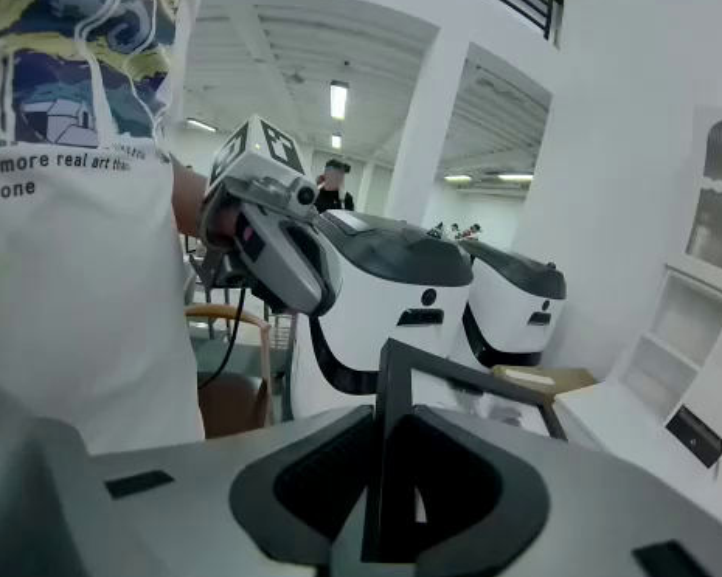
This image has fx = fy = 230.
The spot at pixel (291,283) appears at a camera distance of 6.1 inches.
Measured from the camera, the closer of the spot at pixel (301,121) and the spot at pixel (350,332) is the spot at pixel (350,332).
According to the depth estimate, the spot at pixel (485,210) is 181.3 inches from the camera.
